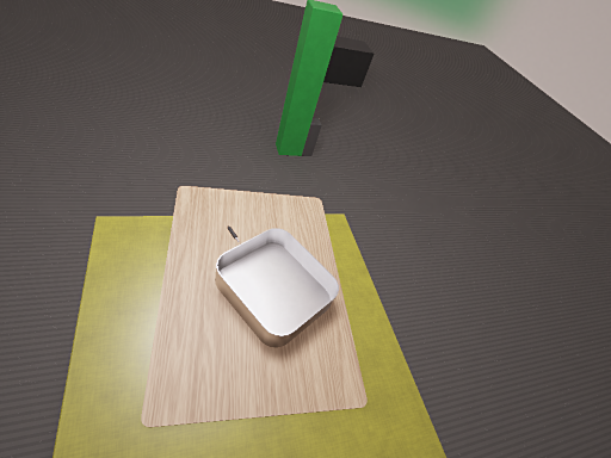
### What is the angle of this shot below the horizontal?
46°

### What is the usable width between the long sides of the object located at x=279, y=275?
0.19 m

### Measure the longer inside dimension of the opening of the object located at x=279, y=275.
0.22 m

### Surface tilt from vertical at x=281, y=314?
90°

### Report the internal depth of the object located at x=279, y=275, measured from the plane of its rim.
0.06 m

